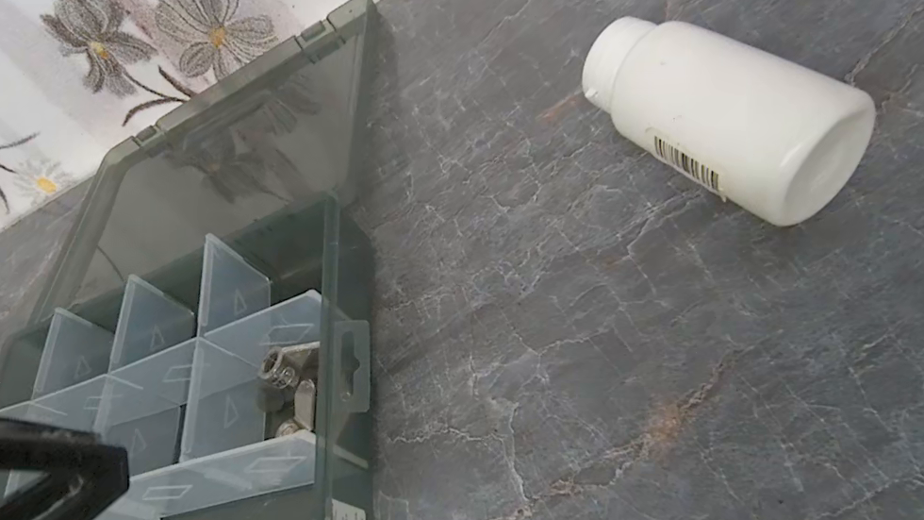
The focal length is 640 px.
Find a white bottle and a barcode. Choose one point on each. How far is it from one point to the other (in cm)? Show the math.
White bottle: pixel (740, 117), depth ≈ 23.1 cm
Barcode: pixel (670, 152), depth ≈ 25.7 cm
Difference in the image plane ≈ 1.4 cm
Depth difference = 25.7 - 23.1 = 2.6 cm
Straight-line distance = √(difference in the image plane² + depth difference²) = √(1.4² + 2.6²) = 3.0 cm
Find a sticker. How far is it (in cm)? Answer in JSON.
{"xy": [350, 518], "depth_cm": 27.3}
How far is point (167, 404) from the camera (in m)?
0.39
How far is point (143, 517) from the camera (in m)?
0.36
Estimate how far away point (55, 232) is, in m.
0.62
